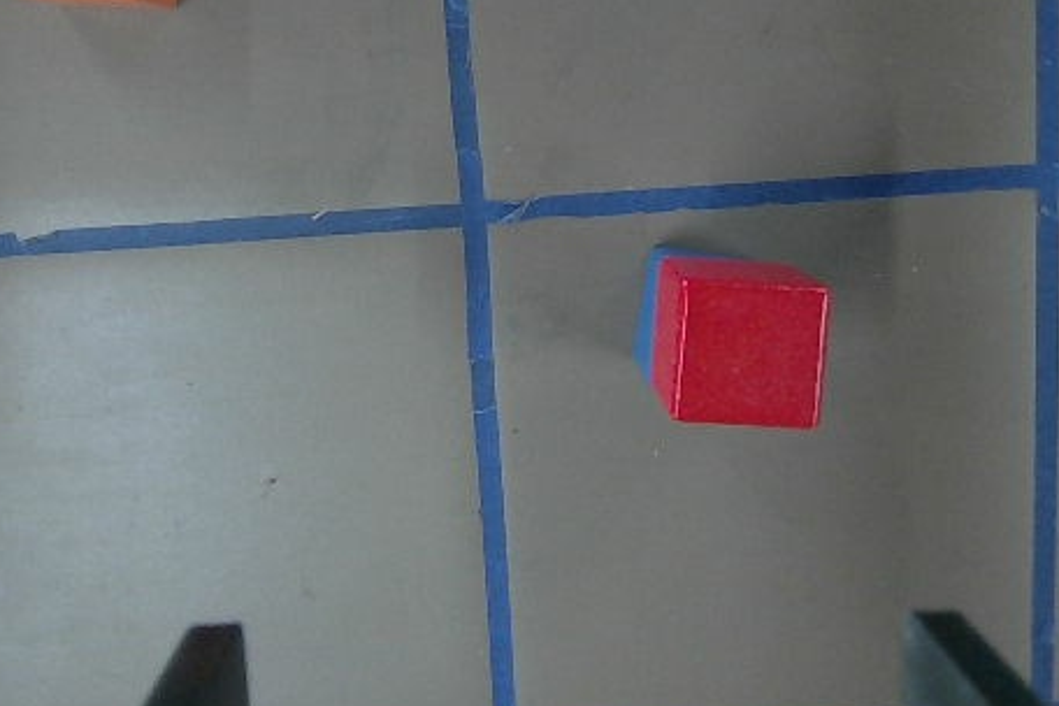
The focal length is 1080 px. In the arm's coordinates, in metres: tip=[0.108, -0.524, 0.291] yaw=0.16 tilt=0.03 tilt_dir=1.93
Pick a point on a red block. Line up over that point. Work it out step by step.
Red block: at (739, 344)
Where the gripper would land: (523, 334)
Gap right in the picture ≈ 0.069 m
Gap up in the picture ≈ 0.011 m
Picture right, in the arm's axes = (cos(yaw), sin(yaw)) = (cos(0.16), sin(0.16)) = (0.987, 0.159)
Picture up, in the arm's axes = (-sin(yaw), cos(yaw)) = (-0.159, 0.987)
Move = gap right × picture right + gap up × picture up = 0.069 × (0.987, 0.159) + 0.011 × (-0.159, 0.987) = (0.066, 0.022) m
Target = tip + move = (0.108, -0.524) + (0.066, 0.022) = (0.174, -0.502) m
Length of the move = √(0.066² + 0.022²) = 0.070 m
Lined up to begin with (within 0.02 m)? 0.070 ≥ 0.02, so no
